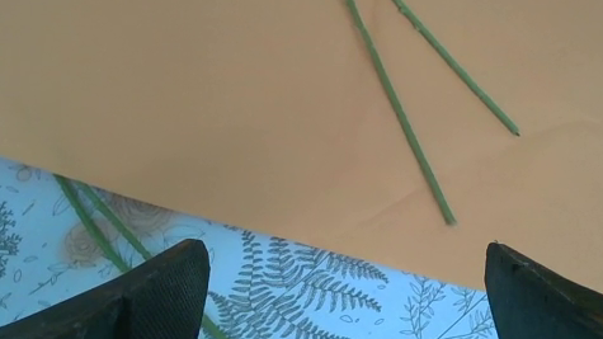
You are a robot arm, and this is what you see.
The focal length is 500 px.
Input: Estimate the left/right move needed to align the gripper with the paper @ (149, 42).
Output: About 14.1 cm to the left.
Input: fingertips to the paper, forward component along the gripper's pointing direction only?
Output: 22.5 cm in the pointing direction.
Input: What's the remaining forward stroke to the green stem @ (409, 131)?
Output: 18.7 cm from the fingertips.
Input: Sideways distance, fingertips to the green stem @ (409, 131)?
Output: About 4.7 cm to the right.
